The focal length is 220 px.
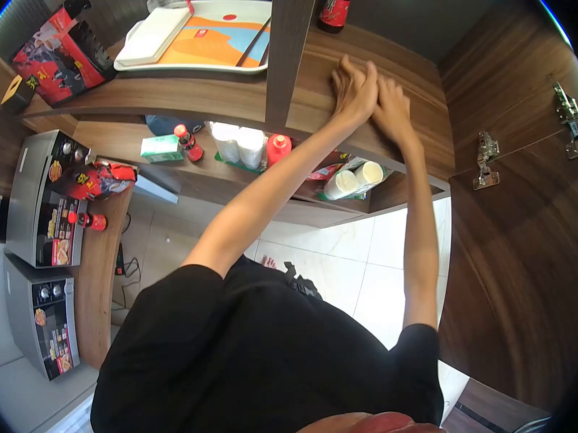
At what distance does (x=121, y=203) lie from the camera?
0.669m

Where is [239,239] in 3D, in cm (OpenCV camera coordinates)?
(-6.2, 2.9, 27.3)

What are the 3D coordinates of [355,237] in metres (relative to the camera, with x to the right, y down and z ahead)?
(0.498, 0.158, 1.611)

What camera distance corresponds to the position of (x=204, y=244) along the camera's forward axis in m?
0.253

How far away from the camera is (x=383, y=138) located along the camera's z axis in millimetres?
347

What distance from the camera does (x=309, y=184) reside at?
77.2 cm

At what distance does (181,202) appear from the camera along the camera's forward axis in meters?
1.501

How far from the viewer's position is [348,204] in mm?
781

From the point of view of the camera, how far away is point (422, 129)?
354 mm

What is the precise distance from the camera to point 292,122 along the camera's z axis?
32.6 cm

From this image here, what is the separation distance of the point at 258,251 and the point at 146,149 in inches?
39.86

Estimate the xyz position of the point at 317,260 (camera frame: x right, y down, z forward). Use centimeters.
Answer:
(19.9, 30.3, 152.1)

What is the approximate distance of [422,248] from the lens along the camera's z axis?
0.302m
